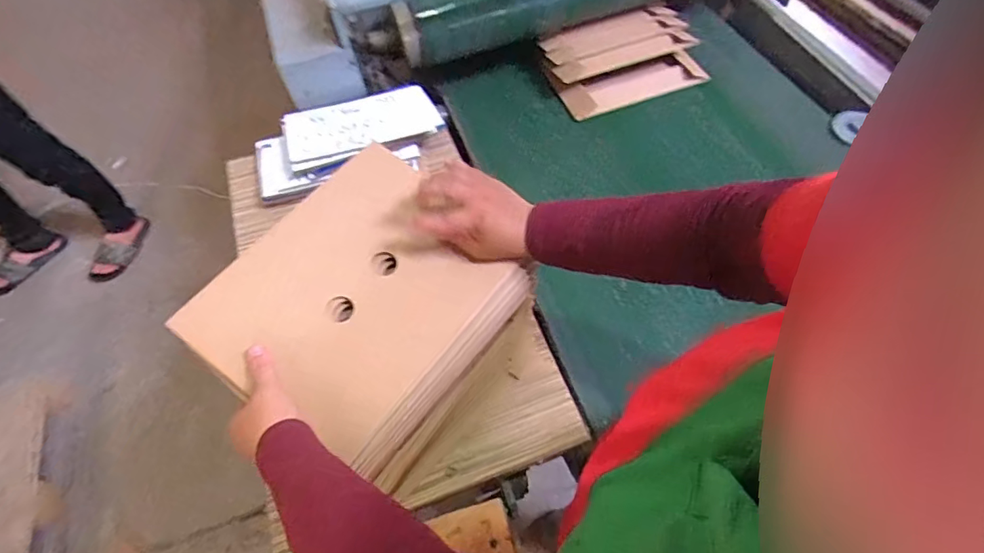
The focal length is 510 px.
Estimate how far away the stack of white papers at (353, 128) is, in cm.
89.4
